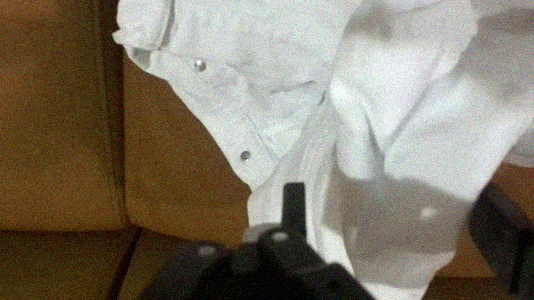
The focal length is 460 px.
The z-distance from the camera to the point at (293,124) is 39.5 cm.
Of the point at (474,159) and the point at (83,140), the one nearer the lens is the point at (474,159).
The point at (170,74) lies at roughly 38.9 cm from the camera.
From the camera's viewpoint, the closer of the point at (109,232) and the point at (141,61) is the point at (141,61).
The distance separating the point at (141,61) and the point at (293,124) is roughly 13.2 cm.
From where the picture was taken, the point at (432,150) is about 15.5 cm away.
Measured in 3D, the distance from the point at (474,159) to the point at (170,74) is 28.7 cm.
